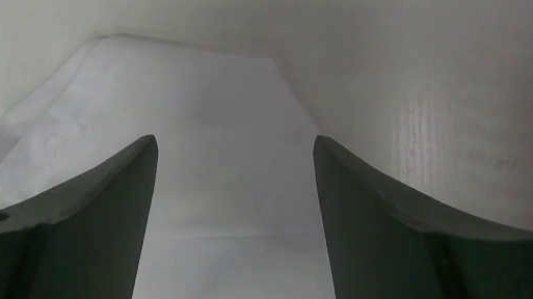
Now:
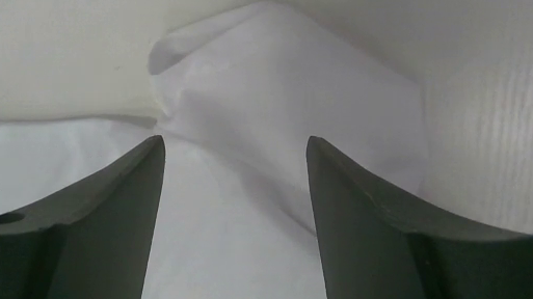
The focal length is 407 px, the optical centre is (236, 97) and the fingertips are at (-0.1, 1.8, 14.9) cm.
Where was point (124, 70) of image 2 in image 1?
out of view
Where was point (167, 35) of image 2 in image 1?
[2, 123]
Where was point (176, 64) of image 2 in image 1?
[12, 150]
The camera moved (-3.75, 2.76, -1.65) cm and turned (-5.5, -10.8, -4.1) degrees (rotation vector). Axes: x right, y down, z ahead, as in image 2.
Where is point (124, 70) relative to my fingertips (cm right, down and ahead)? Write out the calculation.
Same point in image 1: out of view, so can't triangulate
Depth by eye ≈ 29.3 cm
Right of the camera = (x - centre x) × depth / focal length = (124 - 236) × 29.3 / 407 = -8.1 cm
Down from the camera = (y - centre y) × depth / focal length = (70 - 97) × 29.3 / 407 = -1.9 cm
From the fingertips = (right, down, depth) - fingertips = (-8.1, -1.9, 29.3) - (-0.1, 1.8, 14.9) = (-8.0, -3.7, 14.4) cm
Between the fingers? no
